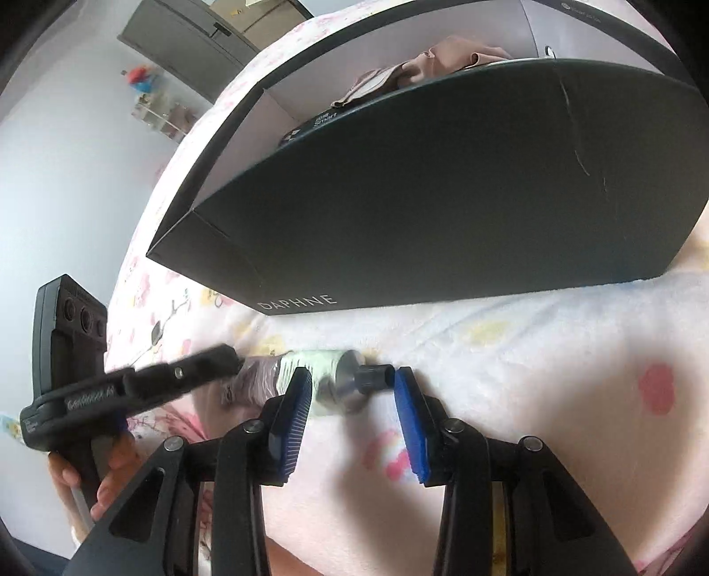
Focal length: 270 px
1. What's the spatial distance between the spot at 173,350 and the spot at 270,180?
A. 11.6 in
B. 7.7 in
A.
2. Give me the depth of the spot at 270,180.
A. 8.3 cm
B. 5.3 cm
A.
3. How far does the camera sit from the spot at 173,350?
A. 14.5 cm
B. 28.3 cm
B.
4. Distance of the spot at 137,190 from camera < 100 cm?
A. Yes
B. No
B.
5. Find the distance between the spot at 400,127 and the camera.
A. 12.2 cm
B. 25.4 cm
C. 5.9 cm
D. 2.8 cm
C.
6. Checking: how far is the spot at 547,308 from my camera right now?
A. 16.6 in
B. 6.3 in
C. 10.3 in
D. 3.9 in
D.
